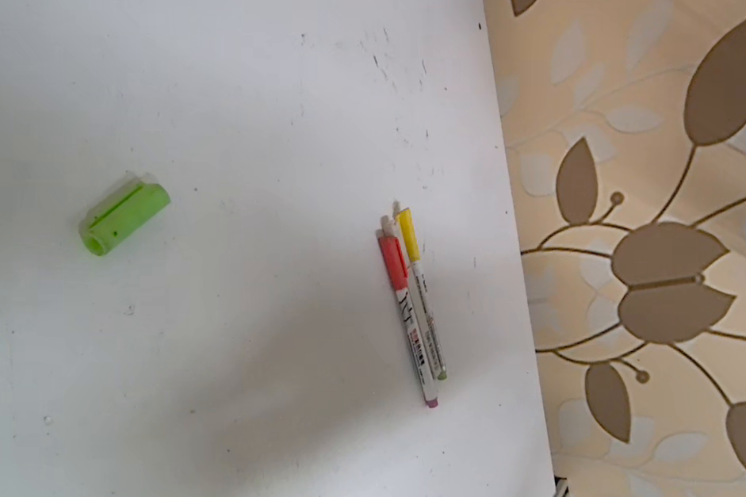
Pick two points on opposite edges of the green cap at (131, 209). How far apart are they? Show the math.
Actual size ≈ 4.0 cm
Edge pixels: (86, 246), (160, 187)
Size in the image = √((160 - 86)² + (246 - 187)²) = 95 px
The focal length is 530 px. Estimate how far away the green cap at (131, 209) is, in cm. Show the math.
Depth = focal length · actual size / size in the image = 530 · 4.0 / 95 = 22.3 cm
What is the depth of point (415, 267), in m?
0.436
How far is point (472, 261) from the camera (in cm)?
56.5
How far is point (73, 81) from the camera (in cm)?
22.0
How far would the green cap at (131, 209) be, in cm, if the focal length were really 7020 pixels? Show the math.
Depth = focal length · actual size / size in the image = 7020 · 4.0 / 95 = 295.6 cm
